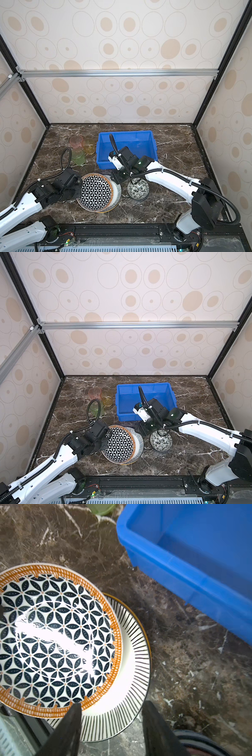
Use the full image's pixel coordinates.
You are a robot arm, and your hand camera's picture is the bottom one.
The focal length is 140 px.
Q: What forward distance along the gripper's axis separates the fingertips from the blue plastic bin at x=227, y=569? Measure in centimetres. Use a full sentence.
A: Looking down the gripper's axis, the fingertips are behind the blue plastic bin at x=227, y=569 by 14.8 centimetres.
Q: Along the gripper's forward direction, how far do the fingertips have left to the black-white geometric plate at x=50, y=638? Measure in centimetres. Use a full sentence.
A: The black-white geometric plate at x=50, y=638 lies ahead of the gripper tips, along the gripper axis, by 12.0 centimetres.
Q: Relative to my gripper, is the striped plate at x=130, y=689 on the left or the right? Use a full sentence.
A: Aligning the TCP with the striped plate at x=130, y=689 requires a shift to the right.
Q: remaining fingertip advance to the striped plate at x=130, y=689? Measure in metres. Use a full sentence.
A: For the fingertips to be even with the striped plate at x=130, y=689, the arm must advance 0.081 metres.
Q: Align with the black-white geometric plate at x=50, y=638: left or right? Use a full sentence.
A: To grasp the black-white geometric plate at x=50, y=638, the jaws have to slide left.
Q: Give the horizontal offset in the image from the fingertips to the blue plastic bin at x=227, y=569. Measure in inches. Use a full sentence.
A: The sideways correction needed to align the end effector with the blue plastic bin at x=227, y=569 is 6.4 inches to the right.
